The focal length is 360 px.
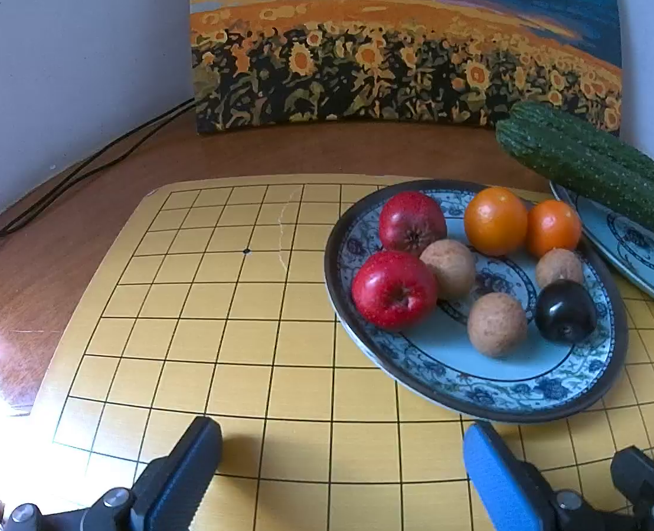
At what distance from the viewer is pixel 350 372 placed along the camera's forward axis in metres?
0.132

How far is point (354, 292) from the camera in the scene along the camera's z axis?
0.130m

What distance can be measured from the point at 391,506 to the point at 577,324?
0.103 metres

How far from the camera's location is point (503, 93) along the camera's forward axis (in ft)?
1.043

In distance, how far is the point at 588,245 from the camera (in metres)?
0.164

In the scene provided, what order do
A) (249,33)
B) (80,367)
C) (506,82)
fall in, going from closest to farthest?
(80,367) < (249,33) < (506,82)

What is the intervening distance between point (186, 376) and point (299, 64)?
29.2 cm

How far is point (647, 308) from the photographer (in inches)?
6.00

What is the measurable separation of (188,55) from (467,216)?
364 mm

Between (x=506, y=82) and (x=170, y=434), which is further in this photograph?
(x=506, y=82)

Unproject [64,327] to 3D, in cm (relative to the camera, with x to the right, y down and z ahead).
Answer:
(-14.3, 2.7, 15.7)

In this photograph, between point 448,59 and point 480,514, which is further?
point 448,59

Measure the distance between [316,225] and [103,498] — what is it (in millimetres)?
166

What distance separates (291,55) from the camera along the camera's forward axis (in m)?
0.299

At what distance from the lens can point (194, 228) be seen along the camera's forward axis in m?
0.204

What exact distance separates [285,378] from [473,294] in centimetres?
9.1

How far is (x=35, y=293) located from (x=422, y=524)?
250 millimetres

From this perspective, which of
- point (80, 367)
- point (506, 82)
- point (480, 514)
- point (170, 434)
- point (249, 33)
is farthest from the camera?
point (506, 82)

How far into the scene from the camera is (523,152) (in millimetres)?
201

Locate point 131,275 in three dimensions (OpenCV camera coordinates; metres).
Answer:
(-0.106, 0.002, 0.178)

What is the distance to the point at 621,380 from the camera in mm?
120

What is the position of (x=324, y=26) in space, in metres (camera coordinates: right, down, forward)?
(-0.004, -0.229, 0.289)

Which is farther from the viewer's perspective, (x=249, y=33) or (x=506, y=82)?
(x=506, y=82)
